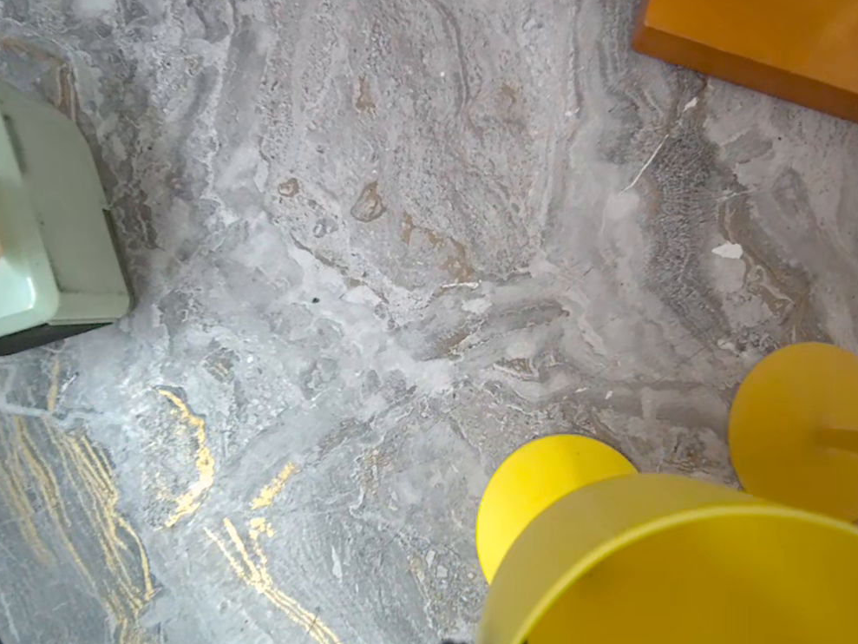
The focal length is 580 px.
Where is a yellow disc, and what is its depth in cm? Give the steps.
Pixel: (552, 466)
Edges: (476, 535), (601, 442)
Size in pixels = sqrt((601 - 476)^2 + (535 - 442)^2) = 156 px
Actual size: about 6.3 cm
Distance = focal length * actual size / size in pixels = 580 * 6.3 / 156 = 23.4 cm
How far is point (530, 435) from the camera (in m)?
0.245
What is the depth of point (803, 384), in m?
0.250
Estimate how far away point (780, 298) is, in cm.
25.4
